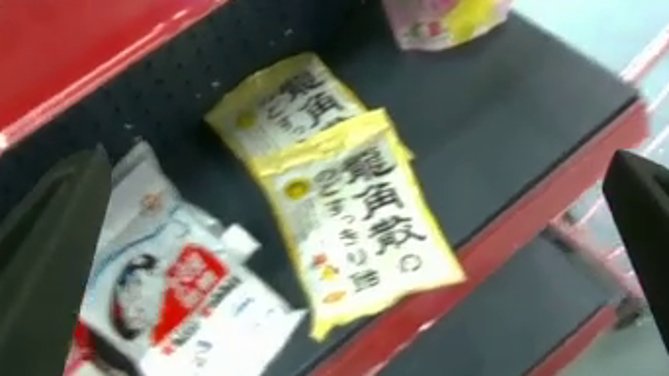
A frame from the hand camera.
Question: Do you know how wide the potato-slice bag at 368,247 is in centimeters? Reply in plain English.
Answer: Measured across, the potato-slice bag at 368,247 comes to 12.6 cm.

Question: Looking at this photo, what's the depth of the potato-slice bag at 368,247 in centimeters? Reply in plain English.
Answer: In this image, the depth of the potato-slice bag at 368,247 is roughly 54.9 cm.

